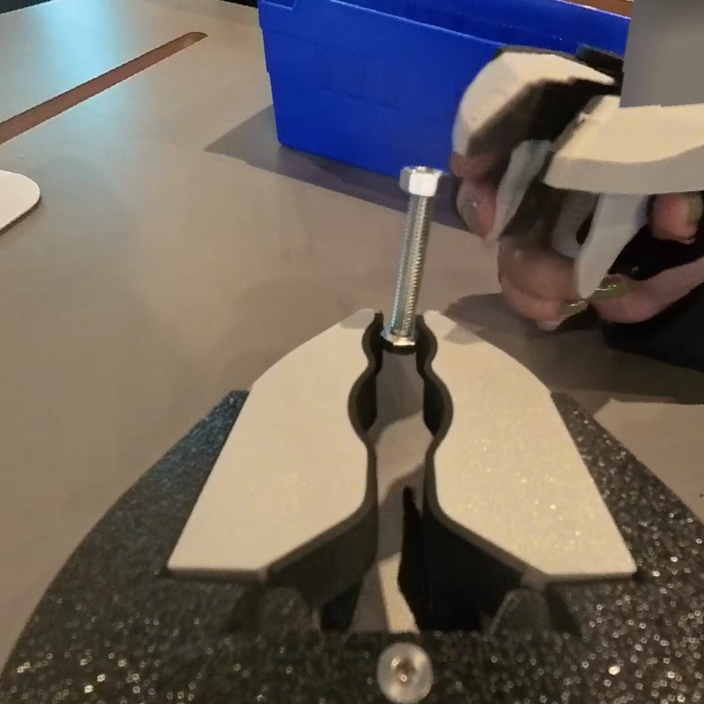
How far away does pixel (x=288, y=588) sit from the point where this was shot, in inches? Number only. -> 2.6
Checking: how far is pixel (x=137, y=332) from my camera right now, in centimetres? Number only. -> 22.6
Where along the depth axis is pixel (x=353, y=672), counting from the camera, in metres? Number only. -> 0.050
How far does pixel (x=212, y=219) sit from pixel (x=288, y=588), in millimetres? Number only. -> 265
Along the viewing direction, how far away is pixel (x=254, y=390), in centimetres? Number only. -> 9.9
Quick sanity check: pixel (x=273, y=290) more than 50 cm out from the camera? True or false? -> False.
